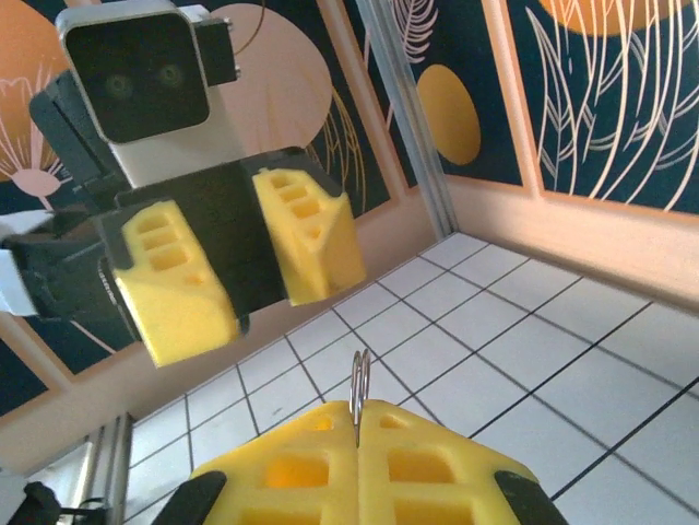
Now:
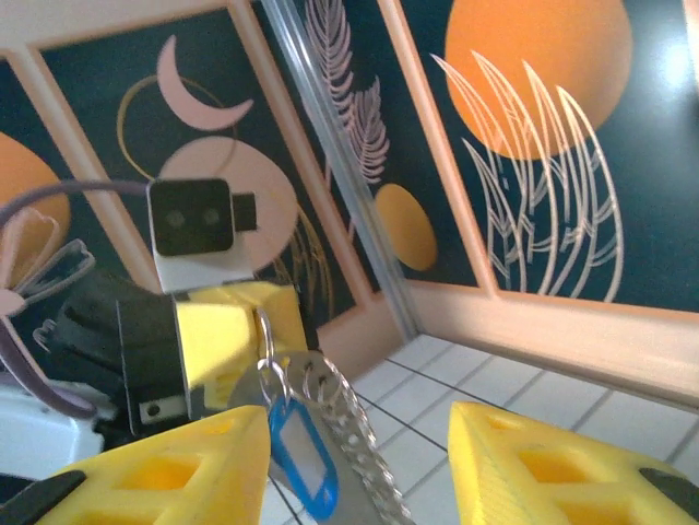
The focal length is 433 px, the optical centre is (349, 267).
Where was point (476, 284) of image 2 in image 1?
[520, 183]
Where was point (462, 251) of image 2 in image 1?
[509, 145]
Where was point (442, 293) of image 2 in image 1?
[482, 191]
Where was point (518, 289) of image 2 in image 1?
[566, 190]
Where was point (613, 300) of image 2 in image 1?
[672, 208]
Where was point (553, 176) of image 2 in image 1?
[631, 57]
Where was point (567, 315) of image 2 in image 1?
[616, 221]
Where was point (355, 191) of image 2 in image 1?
[396, 73]
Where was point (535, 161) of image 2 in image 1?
[612, 37]
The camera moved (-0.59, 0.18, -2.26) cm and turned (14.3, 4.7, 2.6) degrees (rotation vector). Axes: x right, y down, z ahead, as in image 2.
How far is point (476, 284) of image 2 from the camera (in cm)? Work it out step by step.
Match in image 1: (520, 183)
Lens distortion: small
Without the rotation = (520, 183) rotated by (-14.3, -4.7, -2.6) degrees = (476, 286)
Disparity in y = 286 - 284 = 2 px, too small to triangulate
Estimated depth: about 72.6 cm
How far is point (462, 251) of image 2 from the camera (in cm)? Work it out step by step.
Match in image 1: (509, 145)
Lens distortion: small
Without the rotation = (509, 145) rotated by (-14.3, -4.7, -2.6) degrees = (461, 252)
Disparity in x = 461 - 462 = -1 px, too small to triangulate
Estimated depth: about 71.8 cm
